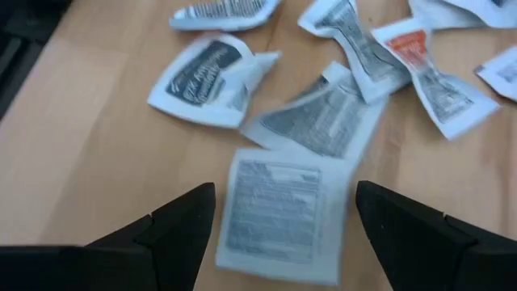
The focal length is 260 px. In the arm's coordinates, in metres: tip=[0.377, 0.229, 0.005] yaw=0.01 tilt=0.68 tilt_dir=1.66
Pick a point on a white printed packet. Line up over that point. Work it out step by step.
White printed packet: at (458, 106)
Where the gripper would land: (286, 190)
Error right in the picture ≈ 0.078 m
Error up in the picture ≈ 0.037 m
Picture right, in the arm's axes = (cos(yaw), sin(yaw)) = (cos(0.01), sin(0.01)) = (1.000, 0.010)
Picture up, in the arm's axes = (-sin(yaw), cos(yaw)) = (-0.010, 1.000)
Move = error right · picture right + error up · picture up = 0.078 · (1.000, 0.010) + 0.037 · (-0.010, 1.000) = (0.078, 0.038) m
Goal = tip + move = (0.377, 0.229) + (0.078, 0.038) = (0.455, 0.267) m
Distance to move = √(0.078² + 0.038²) = 0.087 m
Lined up before moving (within 0.02 m)? 0.087 ≥ 0.02, so no
